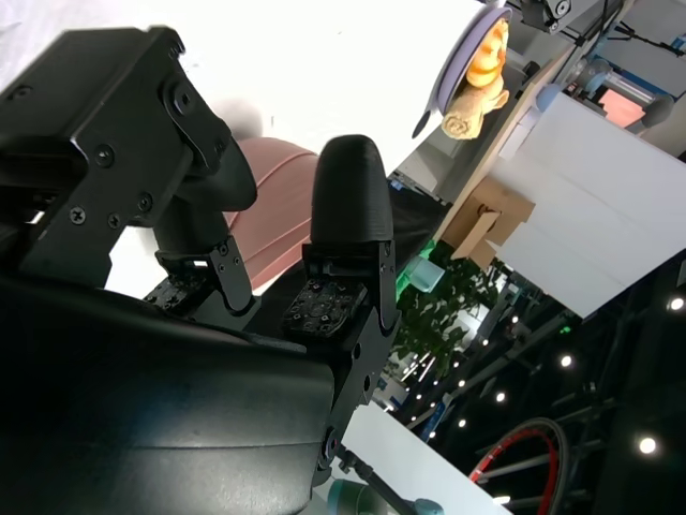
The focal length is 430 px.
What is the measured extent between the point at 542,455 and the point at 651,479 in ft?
3.584

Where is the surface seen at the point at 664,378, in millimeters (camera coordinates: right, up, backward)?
(2150, -797, -2823)

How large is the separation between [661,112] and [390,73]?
2167 mm

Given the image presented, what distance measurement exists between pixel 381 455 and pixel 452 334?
6.274 feet

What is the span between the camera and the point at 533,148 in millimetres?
2031

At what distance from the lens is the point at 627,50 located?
9.207ft

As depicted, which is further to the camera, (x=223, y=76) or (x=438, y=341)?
(x=438, y=341)

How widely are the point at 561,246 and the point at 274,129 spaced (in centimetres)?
221.5

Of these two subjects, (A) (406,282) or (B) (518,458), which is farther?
(B) (518,458)

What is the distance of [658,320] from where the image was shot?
125.06 inches

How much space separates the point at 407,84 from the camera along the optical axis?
578 millimetres

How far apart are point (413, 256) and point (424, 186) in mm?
951

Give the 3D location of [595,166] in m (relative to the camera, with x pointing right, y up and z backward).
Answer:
(1.142, 0.428, -1.918)

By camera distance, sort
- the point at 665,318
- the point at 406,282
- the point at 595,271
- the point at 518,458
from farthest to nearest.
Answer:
the point at 518,458 > the point at 665,318 > the point at 595,271 > the point at 406,282

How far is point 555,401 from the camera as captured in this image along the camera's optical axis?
372.5 cm

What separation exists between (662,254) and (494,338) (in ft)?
8.821

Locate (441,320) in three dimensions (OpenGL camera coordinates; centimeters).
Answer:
(95.1, -60.0, -423.8)

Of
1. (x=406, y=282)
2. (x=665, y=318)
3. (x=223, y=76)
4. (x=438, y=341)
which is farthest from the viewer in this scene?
(x=438, y=341)

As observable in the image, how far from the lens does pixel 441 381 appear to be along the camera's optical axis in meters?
4.588

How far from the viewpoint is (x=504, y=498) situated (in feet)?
11.856

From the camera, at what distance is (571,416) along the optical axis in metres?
3.327

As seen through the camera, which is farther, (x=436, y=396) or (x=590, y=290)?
(x=436, y=396)

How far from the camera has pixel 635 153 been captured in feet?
5.906
